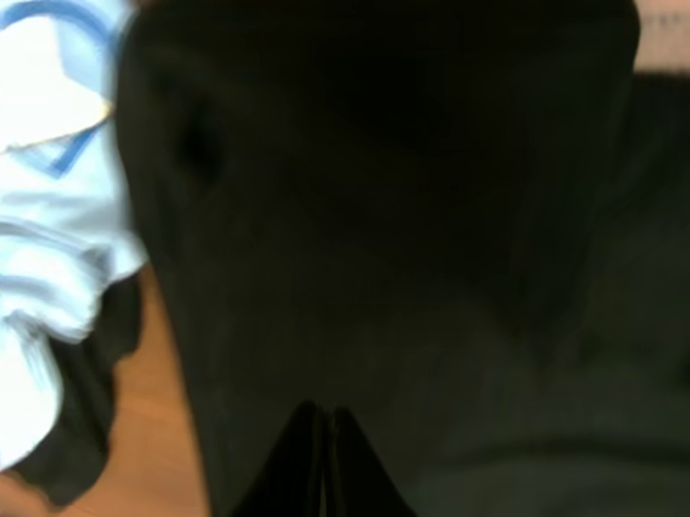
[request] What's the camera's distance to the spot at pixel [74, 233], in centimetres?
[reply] 20.4 centimetres
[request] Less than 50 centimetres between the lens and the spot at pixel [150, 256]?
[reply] yes
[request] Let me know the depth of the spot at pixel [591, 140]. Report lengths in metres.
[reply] 0.160 metres
